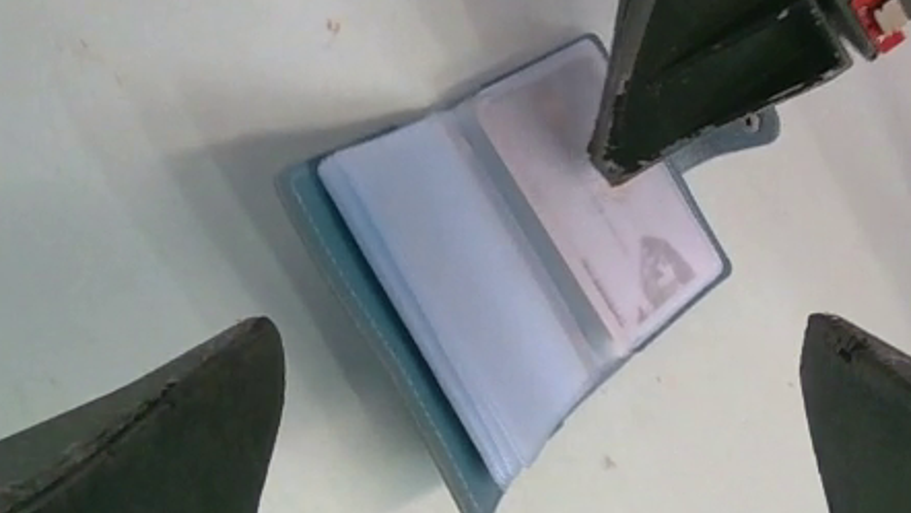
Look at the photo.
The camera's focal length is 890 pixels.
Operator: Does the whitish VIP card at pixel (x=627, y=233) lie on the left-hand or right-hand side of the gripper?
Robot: Right
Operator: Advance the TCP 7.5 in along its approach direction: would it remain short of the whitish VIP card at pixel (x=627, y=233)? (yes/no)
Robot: No
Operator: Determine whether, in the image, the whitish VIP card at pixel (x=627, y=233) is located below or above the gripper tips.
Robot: Above
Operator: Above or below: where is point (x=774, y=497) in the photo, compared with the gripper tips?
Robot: Below
